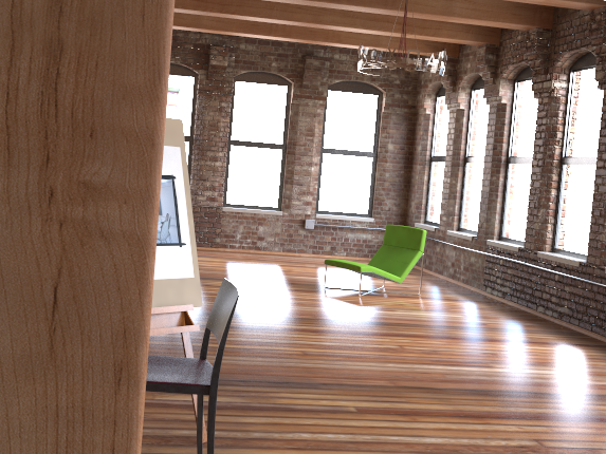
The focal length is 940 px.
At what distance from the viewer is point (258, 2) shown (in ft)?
36.4

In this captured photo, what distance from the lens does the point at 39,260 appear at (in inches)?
34.2

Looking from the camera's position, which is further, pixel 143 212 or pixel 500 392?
pixel 500 392

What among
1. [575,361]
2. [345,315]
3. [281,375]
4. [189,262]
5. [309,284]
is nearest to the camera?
[189,262]

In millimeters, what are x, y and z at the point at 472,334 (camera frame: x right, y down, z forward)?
(1540, 977, 8550)

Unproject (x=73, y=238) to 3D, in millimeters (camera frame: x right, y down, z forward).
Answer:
(-214, 10, 873)

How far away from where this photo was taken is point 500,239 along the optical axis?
11.7m

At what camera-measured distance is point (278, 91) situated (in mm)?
14793

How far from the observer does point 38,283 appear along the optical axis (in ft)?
2.86

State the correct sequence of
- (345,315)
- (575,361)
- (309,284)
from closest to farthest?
(575,361)
(345,315)
(309,284)

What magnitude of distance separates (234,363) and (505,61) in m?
6.56

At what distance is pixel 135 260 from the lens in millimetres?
885

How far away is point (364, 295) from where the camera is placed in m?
10.7

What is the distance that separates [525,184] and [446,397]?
5.72m

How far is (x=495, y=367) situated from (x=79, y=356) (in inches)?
254

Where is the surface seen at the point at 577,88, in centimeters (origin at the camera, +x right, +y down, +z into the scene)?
(295, -149, 1007)

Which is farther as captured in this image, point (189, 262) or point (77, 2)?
point (189, 262)

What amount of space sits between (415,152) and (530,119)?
383cm

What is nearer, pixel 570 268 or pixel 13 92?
pixel 13 92

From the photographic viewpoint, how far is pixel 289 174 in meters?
14.8

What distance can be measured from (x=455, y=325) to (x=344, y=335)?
1523 mm

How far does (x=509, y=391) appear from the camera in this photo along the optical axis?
629 cm

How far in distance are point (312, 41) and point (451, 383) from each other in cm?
742
